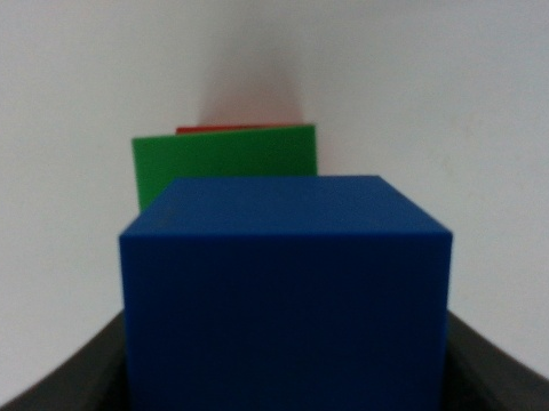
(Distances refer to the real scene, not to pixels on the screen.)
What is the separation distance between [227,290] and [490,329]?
193 millimetres

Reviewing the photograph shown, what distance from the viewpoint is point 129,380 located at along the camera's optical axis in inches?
3.56

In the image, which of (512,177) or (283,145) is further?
(512,177)

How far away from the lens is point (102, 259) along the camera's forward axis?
0.744ft

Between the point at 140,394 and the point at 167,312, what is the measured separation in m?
0.016

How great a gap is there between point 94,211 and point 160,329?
0.151 meters

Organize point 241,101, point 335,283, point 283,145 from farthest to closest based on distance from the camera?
point 241,101 > point 283,145 > point 335,283

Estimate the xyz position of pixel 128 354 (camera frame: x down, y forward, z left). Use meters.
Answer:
(0.026, 0.088, 0.025)

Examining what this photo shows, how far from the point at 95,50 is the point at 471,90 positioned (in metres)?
0.163

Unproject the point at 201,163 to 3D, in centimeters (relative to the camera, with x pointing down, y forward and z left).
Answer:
(-1.2, 14.6, 2.1)

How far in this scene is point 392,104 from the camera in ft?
0.750

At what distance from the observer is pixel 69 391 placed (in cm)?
7.8

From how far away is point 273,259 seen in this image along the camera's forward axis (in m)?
0.086

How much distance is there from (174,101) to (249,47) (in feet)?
0.131

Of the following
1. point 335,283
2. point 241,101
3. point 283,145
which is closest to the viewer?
point 335,283

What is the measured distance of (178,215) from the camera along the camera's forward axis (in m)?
0.097

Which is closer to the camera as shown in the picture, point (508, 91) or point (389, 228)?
point (389, 228)

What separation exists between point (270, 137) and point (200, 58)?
0.300ft

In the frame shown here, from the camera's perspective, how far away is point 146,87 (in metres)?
0.221

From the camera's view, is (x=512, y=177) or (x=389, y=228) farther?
(x=512, y=177)

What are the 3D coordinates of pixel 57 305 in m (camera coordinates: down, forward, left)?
(0.045, 0.228, 0.097)

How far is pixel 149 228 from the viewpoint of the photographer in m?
0.088

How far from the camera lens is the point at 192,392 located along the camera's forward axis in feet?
0.296
